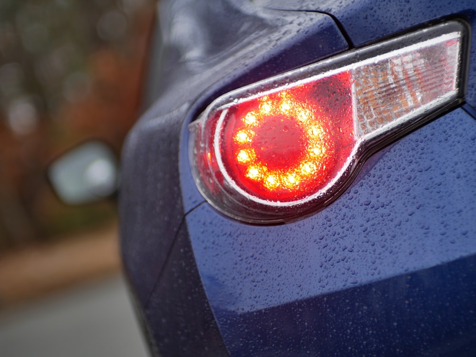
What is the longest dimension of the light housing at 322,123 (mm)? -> Approx. 391 millimeters.
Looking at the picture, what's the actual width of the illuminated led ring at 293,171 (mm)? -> Approx. 119 millimeters.
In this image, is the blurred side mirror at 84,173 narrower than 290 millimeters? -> Yep.
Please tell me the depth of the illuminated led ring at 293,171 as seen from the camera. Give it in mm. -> Approx. 948 millimeters.
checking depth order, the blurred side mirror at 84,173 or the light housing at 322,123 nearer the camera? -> The light housing.
